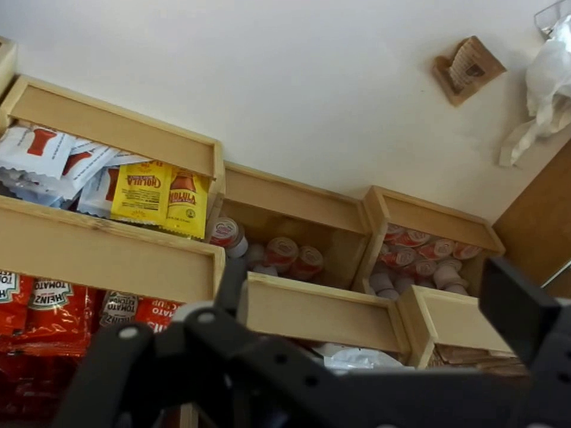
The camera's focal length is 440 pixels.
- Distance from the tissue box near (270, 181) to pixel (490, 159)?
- I can't tell, because I don't see any tissue box.
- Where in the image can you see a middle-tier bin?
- (80, 243)
